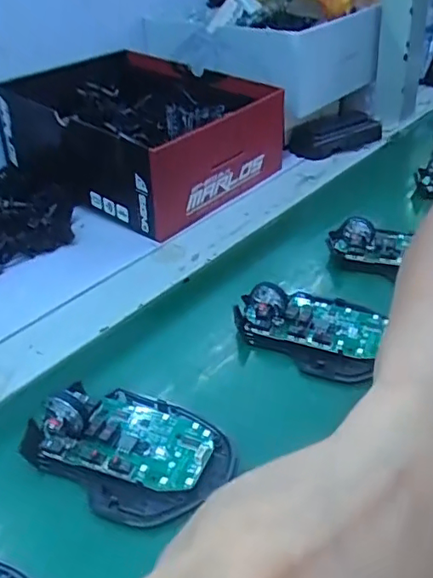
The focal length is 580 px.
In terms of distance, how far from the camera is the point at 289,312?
0.394 metres

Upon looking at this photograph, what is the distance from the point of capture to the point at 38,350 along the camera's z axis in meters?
0.410

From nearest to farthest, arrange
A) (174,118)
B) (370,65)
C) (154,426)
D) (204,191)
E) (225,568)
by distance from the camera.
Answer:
(225,568) → (154,426) → (204,191) → (174,118) → (370,65)

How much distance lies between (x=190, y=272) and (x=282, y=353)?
5.10 inches

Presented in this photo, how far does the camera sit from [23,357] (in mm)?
404

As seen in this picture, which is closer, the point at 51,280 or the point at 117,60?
the point at 51,280

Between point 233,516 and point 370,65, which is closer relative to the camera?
point 233,516

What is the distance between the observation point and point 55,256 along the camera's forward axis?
0.514 metres

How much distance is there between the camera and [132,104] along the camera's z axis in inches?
25.47

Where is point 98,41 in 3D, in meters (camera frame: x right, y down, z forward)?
(-0.162, -0.339, 0.783)

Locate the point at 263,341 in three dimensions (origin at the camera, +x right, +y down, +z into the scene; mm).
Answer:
(31, 35, 391)

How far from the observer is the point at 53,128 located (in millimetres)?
539

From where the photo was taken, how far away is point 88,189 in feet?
1.799

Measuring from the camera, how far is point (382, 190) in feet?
2.006

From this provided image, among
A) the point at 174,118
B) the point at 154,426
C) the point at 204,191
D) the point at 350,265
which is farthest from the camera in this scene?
the point at 174,118

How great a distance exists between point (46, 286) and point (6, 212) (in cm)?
10.4

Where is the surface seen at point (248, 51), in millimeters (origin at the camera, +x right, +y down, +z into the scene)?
(36, -268, 640)

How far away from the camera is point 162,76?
2.211ft

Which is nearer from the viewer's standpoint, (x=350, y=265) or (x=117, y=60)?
(x=350, y=265)

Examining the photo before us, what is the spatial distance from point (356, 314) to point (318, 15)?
450mm

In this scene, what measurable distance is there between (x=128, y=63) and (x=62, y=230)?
0.283m

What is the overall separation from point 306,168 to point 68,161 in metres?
0.244

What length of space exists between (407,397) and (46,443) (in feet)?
0.700
